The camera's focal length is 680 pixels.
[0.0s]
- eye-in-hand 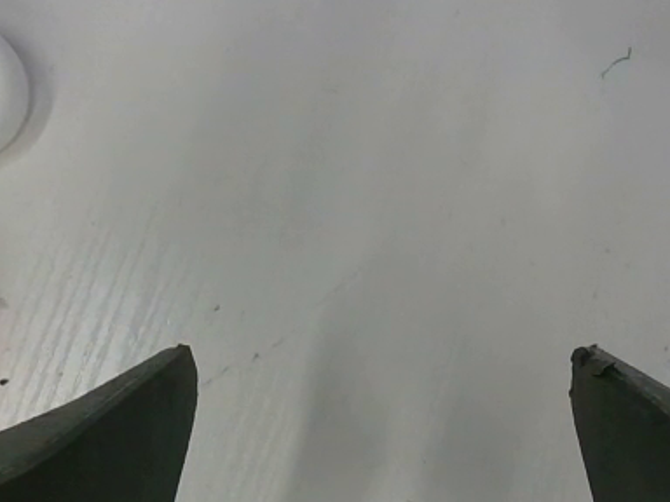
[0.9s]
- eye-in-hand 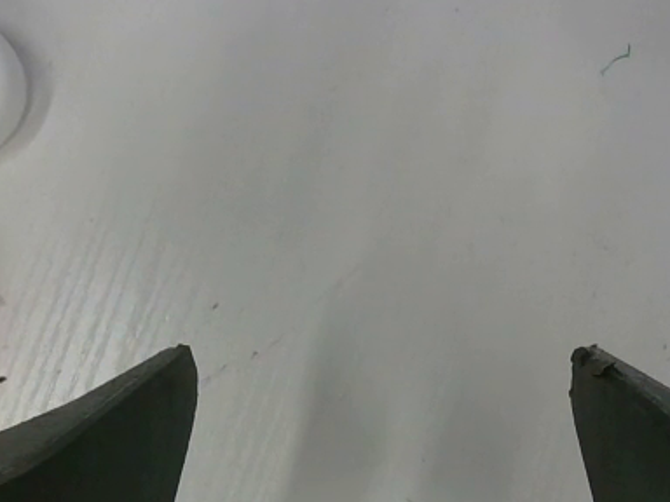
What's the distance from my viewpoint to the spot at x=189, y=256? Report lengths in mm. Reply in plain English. The spot at x=189, y=256 is at a depth of 232 mm.
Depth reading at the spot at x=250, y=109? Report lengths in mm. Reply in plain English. Relative to the camera, the spot at x=250, y=109 sits at a depth of 241 mm.
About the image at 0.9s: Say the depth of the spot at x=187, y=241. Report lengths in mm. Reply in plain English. The estimated depth of the spot at x=187, y=241 from the camera is 233 mm.
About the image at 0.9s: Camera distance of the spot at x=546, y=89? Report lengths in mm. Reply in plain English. From where the picture was taken, the spot at x=546, y=89 is about 246 mm away.
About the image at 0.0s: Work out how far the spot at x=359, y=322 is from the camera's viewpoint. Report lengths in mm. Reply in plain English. The depth at the spot at x=359, y=322 is 230 mm.
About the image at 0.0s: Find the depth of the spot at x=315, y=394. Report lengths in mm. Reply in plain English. The depth of the spot at x=315, y=394 is 226 mm.
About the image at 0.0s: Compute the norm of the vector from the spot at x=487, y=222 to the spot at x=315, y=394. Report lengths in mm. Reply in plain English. The Euclidean distance from the spot at x=487, y=222 to the spot at x=315, y=394 measures 84 mm.
